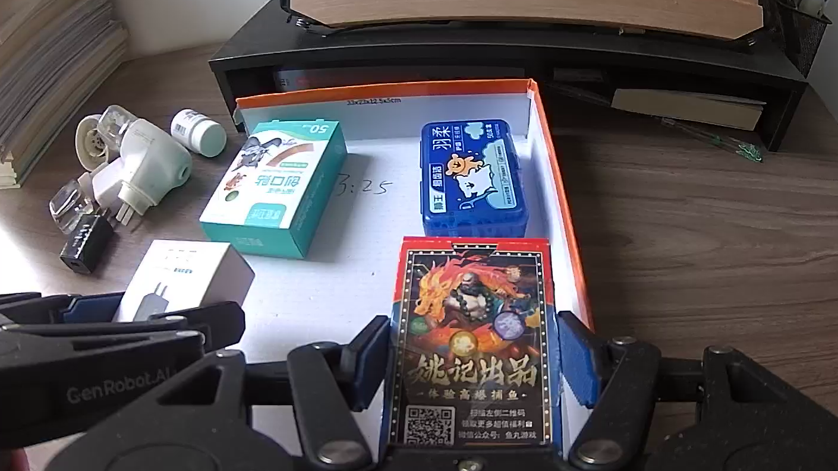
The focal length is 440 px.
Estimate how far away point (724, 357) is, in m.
0.08
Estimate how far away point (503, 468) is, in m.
0.05
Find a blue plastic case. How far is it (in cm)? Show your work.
Pixel: (472, 193)
Edges: (421, 178), (520, 178)
Size in pixels = 520 - 421 = 99 px
Real size ≈ 5.7 cm
Depth = focal length * real size / size in pixels = 440 * 5.7 / 99 = 25.3 cm
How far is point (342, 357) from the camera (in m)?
0.10
